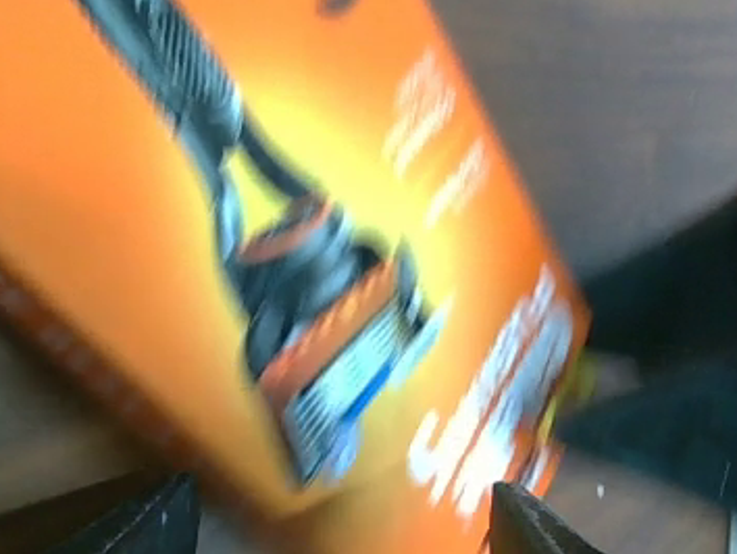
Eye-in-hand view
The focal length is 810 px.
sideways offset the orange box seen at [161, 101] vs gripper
Left: 26 mm.
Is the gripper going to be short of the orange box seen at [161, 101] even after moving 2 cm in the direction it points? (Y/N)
Y.
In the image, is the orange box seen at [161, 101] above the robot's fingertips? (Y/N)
Y.
